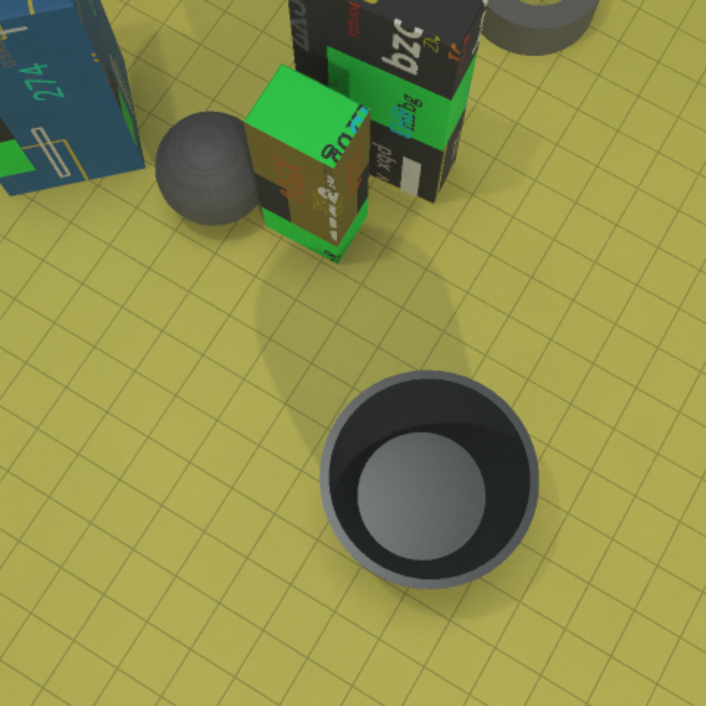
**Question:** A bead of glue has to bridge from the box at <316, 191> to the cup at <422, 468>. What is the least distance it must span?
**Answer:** 5.6 centimetres.

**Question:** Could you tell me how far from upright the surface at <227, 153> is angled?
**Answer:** 66°.

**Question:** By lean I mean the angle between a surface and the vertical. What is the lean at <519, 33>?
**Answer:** 1°.

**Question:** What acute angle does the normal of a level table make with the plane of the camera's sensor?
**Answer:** 75°.

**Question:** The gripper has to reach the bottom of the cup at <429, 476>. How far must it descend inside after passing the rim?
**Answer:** 4.1 centimetres.

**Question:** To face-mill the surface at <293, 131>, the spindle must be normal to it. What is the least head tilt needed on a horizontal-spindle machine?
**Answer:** 90°.

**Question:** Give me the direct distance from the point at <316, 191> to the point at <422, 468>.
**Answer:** 10.0 centimetres.

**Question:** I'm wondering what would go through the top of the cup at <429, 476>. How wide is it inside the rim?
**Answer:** 6.1 centimetres.

